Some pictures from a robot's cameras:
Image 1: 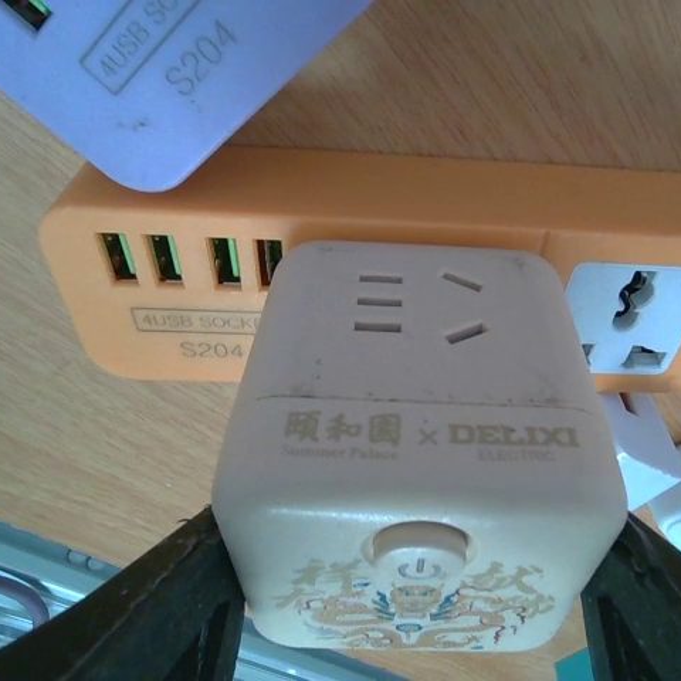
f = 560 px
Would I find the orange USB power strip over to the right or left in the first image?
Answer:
Left.
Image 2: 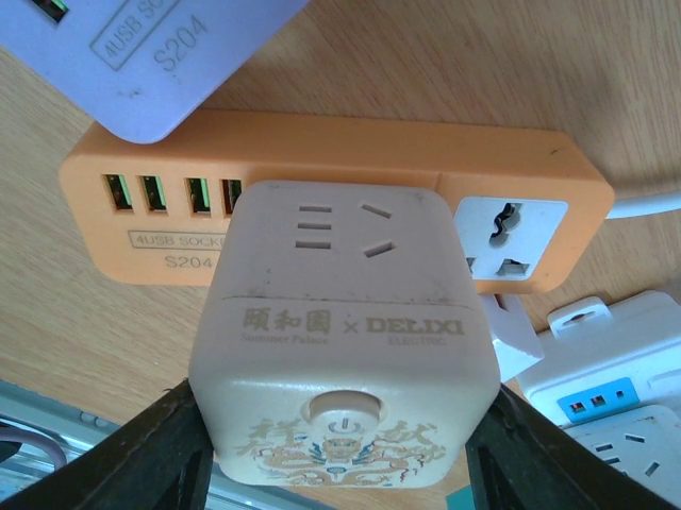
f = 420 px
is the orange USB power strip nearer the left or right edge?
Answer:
Left.
